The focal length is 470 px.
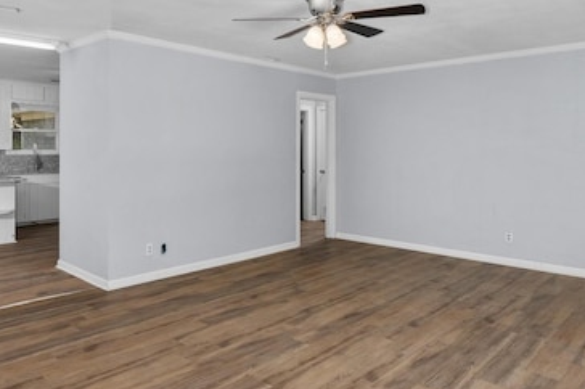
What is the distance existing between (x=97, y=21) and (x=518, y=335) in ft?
13.5

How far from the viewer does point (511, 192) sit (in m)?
5.85

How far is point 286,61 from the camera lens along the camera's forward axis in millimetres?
5795

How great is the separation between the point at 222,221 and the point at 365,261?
179 cm

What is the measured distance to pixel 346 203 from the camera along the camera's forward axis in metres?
7.16

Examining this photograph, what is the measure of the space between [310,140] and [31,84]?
506cm

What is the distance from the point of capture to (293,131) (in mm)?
6219

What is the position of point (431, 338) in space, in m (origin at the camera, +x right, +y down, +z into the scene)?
(0.95, 1.01, 3.62)

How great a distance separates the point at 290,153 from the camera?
6.20m

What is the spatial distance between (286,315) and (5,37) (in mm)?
3656

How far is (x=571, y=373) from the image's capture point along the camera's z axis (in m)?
3.22

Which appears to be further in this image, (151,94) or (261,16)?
(151,94)

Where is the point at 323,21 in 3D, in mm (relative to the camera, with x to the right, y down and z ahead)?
(204, -1210, 3264)

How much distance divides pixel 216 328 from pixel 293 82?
368cm

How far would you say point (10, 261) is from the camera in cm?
512

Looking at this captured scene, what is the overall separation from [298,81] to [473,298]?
10.9 feet

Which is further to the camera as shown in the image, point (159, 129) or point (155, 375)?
point (159, 129)

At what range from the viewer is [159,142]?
182 inches

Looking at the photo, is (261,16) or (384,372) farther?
(261,16)

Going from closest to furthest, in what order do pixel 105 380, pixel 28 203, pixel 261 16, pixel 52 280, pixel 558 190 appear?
1. pixel 105 380
2. pixel 261 16
3. pixel 52 280
4. pixel 558 190
5. pixel 28 203

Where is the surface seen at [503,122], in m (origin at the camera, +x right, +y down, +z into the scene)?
(2.38, -0.85, 5.83)

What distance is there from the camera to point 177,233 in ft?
15.9

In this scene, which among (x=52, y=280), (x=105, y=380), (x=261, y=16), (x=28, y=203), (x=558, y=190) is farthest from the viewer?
(x=28, y=203)
